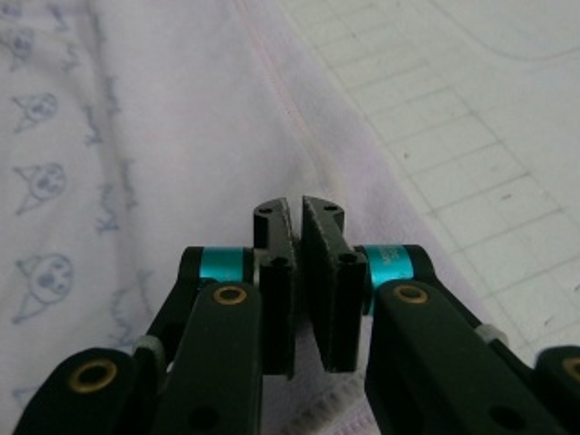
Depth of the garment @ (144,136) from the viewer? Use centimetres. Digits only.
19.0
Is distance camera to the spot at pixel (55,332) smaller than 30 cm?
Yep.
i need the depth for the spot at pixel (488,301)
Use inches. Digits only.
6.0
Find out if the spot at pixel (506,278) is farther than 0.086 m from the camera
Yep.
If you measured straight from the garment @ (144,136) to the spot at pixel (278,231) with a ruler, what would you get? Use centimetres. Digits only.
12.3
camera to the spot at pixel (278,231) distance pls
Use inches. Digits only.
3.9
